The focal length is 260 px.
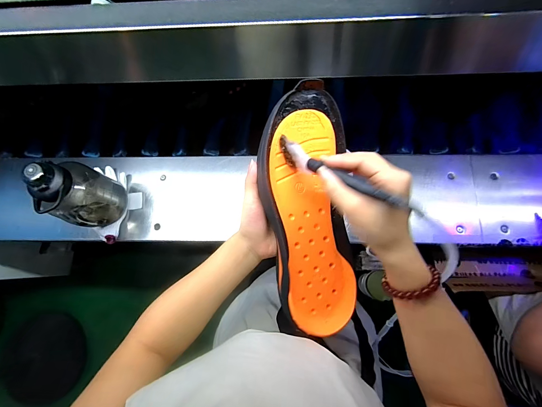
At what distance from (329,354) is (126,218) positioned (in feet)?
2.002

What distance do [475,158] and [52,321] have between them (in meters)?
1.785

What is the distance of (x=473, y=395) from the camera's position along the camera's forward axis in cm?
24.0

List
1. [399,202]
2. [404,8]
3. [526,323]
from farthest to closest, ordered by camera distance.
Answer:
[526,323] → [404,8] → [399,202]

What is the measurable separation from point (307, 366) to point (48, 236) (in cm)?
74.9

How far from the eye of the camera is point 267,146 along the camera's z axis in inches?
12.18

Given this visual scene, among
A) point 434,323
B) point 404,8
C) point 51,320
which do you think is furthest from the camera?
point 51,320

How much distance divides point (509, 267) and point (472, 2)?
0.720 m

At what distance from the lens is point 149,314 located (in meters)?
0.318

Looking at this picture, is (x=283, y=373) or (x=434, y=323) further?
(x=434, y=323)

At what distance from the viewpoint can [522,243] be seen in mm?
603

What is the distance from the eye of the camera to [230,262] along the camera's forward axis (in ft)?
1.089

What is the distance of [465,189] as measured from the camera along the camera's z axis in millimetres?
653

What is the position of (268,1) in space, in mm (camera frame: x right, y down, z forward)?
(-3, -233, 298)

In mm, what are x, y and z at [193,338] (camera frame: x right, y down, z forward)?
(-98, 172, 328)

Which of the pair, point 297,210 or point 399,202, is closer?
point 399,202

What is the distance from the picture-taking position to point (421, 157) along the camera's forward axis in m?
0.665

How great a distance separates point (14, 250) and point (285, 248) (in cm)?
113.3

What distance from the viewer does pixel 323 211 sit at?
1.110ft

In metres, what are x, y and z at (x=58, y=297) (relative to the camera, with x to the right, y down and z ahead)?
(-1.034, 0.459, 1.254)

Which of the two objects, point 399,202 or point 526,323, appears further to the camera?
point 526,323

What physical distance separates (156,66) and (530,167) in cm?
95.7

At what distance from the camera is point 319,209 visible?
337mm
